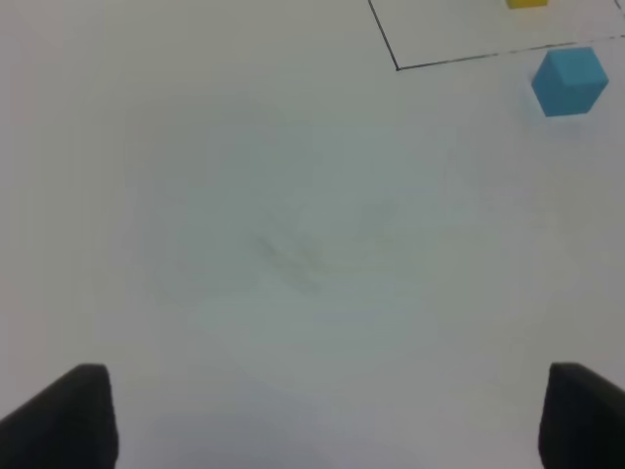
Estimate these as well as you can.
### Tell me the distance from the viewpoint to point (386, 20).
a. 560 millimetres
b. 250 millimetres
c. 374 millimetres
a

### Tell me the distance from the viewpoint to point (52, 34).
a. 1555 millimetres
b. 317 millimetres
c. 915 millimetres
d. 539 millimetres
d

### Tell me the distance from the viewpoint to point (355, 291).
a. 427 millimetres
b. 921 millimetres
a

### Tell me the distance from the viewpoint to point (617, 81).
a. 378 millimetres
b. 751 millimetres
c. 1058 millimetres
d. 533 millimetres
d

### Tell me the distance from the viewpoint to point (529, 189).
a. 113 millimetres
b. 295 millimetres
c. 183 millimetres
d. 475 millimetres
d

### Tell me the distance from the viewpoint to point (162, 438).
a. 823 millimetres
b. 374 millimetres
b

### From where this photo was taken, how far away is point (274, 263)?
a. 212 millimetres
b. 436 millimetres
b

